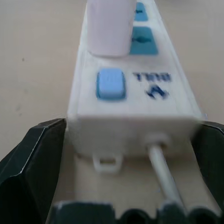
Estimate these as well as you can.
camera range to the blue switch located at (110,84) - 9.1 centimeters.
the blue switch located at (110,84)_width - 1.4 centimeters.
